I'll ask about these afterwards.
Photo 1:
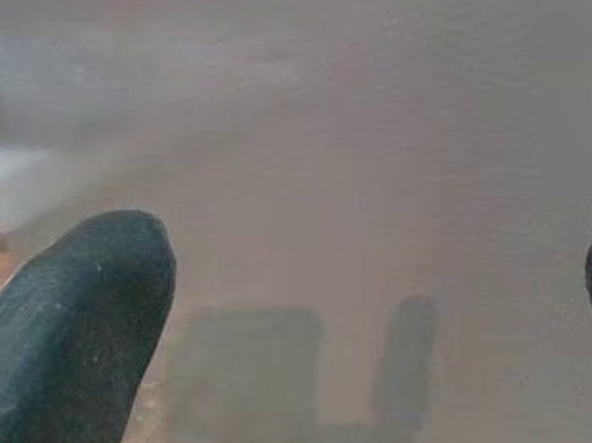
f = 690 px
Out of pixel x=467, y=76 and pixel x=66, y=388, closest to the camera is pixel x=66, y=388.
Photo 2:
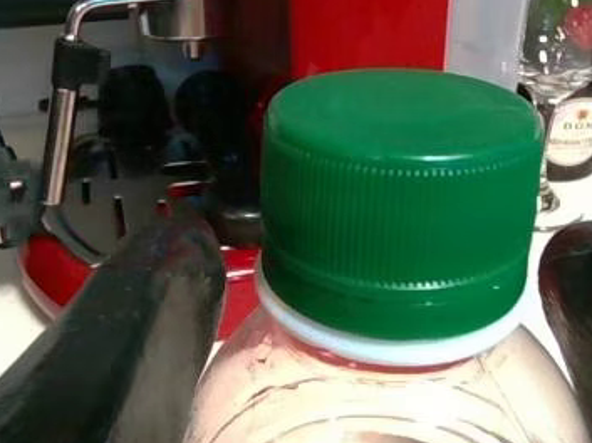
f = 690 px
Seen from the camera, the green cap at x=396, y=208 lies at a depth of 64 millimeters.
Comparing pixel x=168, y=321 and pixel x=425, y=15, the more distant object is pixel x=425, y=15.
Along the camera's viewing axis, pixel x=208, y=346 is 87 millimeters out.
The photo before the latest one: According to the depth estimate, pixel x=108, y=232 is 88 millimeters from the camera.
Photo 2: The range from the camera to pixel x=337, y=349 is 76 millimeters.
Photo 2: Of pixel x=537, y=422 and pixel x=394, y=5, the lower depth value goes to pixel x=537, y=422.
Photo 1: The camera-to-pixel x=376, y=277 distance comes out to 262 millimeters.
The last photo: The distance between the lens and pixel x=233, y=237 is 329 millimeters.
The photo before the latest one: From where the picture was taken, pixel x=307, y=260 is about 277 millimeters away.
